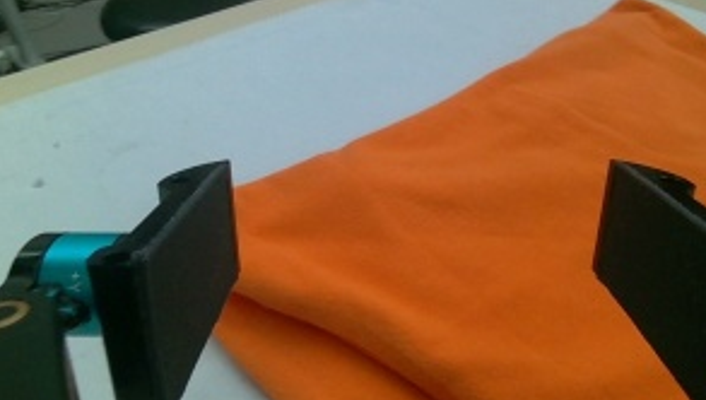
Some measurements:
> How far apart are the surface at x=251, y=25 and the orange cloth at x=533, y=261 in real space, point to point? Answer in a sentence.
Measured point to point, the surface at x=251, y=25 and the orange cloth at x=533, y=261 are 296 millimetres apart.
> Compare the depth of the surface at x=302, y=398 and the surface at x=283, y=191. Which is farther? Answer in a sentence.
Of the surface at x=302, y=398 and the surface at x=283, y=191, the more remote from the camera is the surface at x=283, y=191.
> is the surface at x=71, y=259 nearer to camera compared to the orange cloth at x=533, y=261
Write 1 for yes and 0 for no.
1
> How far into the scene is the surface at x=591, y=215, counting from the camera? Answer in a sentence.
The surface at x=591, y=215 has a depth from the camera of 257 millimetres.
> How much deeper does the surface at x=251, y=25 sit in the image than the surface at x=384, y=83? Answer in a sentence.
Depth-wise, the surface at x=251, y=25 exceeds the surface at x=384, y=83 by 61 millimetres.
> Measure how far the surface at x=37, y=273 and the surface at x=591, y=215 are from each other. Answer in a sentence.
A straight line from the surface at x=37, y=273 to the surface at x=591, y=215 would be 244 millimetres long.
